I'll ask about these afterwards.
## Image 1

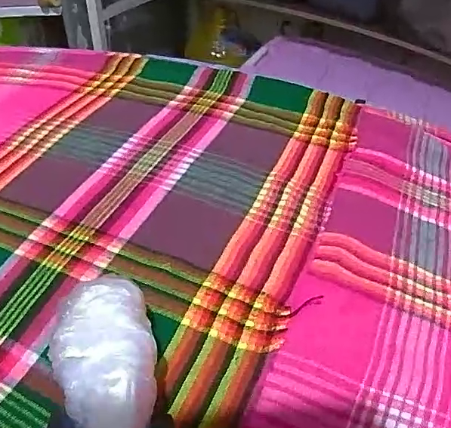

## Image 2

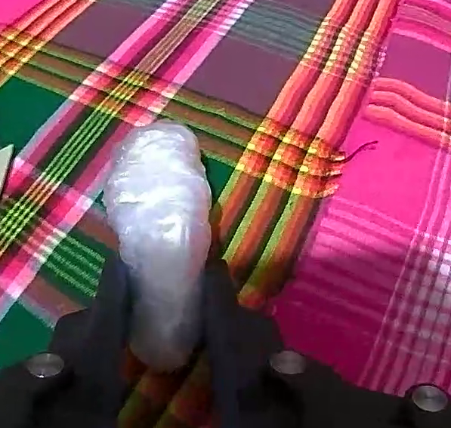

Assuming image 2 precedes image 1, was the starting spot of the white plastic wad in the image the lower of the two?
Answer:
no
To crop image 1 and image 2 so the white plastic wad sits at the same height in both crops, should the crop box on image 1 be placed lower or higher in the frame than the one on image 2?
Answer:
lower
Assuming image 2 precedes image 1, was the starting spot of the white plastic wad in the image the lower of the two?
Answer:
no
